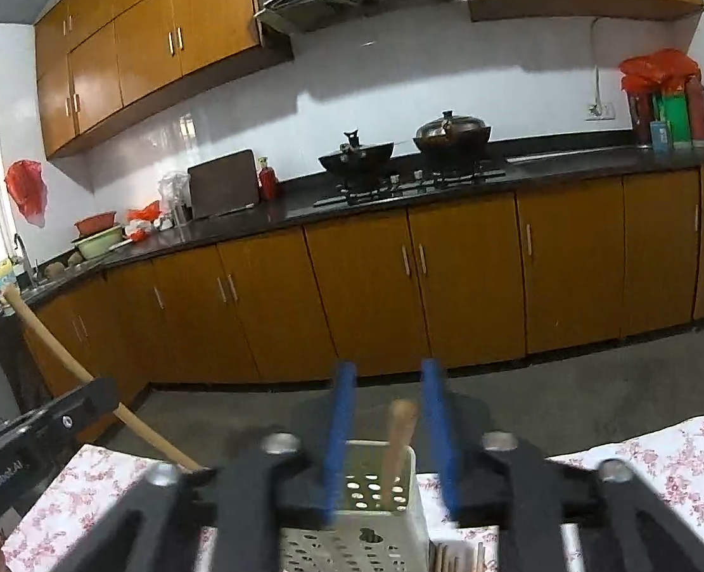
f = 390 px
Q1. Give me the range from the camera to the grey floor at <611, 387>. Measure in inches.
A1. 46.5 in

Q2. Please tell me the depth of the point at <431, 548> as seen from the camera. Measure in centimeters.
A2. 28.8 cm

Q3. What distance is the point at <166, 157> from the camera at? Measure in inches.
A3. 80.8 in

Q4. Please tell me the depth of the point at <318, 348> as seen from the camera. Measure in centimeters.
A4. 160.7 cm

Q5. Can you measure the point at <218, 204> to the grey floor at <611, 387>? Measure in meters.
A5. 2.047 m

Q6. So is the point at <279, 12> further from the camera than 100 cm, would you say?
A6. Yes

